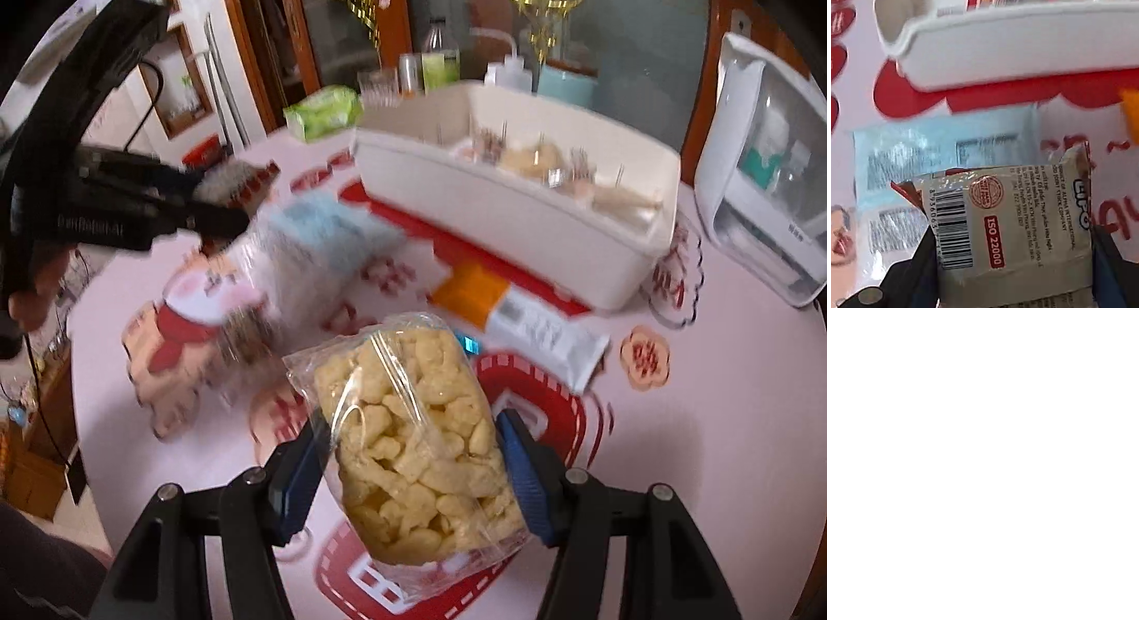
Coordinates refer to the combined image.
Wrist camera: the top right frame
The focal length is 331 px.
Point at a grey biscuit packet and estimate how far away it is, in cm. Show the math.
Pixel: (1015, 233)
Endpoints: (937, 252), (1088, 224)
Size in pixels = √((1088 - 937)² + (252 - 224)²) = 154 px
True size ≈ 4.9 cm
Distance from the camera = focal length × true size / size in pixels = 331 × 4.9 / 154 = 10.5 cm
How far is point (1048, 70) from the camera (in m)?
0.269
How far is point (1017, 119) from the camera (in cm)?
24.1
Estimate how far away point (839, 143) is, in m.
0.260
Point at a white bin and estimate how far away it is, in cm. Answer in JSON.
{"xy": [1070, 55], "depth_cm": 25.4}
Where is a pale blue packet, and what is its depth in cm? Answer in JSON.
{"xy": [939, 151], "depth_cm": 22.5}
